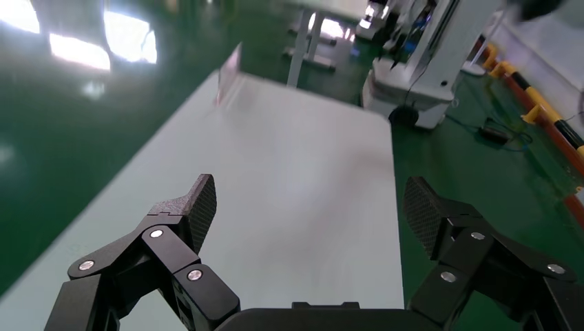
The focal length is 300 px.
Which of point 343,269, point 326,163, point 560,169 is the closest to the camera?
point 343,269

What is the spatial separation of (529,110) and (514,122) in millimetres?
263

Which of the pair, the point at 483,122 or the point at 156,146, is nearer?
the point at 156,146

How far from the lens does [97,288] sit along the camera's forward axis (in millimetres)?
82

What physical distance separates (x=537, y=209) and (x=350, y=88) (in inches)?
67.29

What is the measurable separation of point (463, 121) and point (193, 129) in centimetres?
279.2

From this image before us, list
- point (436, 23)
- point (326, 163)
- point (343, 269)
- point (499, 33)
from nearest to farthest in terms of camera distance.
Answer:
point (343, 269) < point (326, 163) < point (436, 23) < point (499, 33)

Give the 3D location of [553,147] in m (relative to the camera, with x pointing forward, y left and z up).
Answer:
(2.893, -2.539, 0.214)

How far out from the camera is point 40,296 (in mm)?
400

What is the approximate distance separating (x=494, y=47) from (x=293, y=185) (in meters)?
4.46

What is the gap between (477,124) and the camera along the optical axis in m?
2.80

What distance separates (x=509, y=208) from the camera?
202.5 centimetres

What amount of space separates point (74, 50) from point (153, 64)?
544mm

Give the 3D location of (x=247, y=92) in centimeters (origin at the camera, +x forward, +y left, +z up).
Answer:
(89.1, 13.4, 22.9)

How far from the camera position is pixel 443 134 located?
248.8cm

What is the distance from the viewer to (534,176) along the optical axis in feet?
7.94

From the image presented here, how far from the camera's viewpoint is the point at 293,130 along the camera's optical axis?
817 mm

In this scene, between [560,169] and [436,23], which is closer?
[436,23]

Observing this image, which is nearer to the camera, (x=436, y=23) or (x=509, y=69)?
(x=436, y=23)

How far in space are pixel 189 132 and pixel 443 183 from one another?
5.975 feet

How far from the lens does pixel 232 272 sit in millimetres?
494

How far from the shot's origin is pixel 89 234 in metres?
0.47

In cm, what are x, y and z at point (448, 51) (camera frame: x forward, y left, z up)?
(190.2, -99.6, 75.3)
